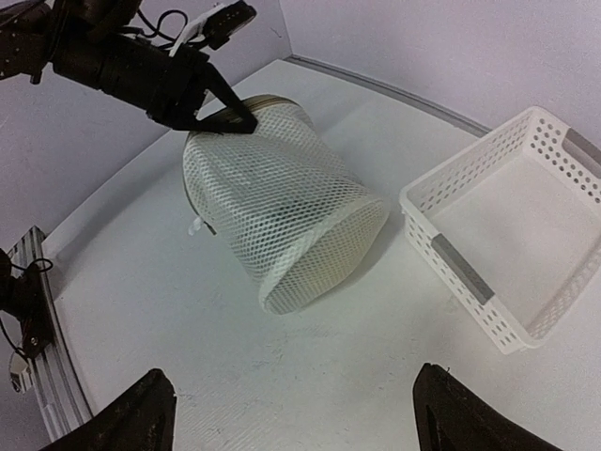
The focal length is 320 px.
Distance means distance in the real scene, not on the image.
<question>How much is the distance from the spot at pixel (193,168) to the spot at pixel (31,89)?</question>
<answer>44.0 cm</answer>
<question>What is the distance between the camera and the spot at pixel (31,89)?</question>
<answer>41.1 cm</answer>
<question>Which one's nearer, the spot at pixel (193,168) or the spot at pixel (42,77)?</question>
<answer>the spot at pixel (193,168)</answer>
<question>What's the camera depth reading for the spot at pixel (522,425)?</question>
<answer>22.7 cm</answer>
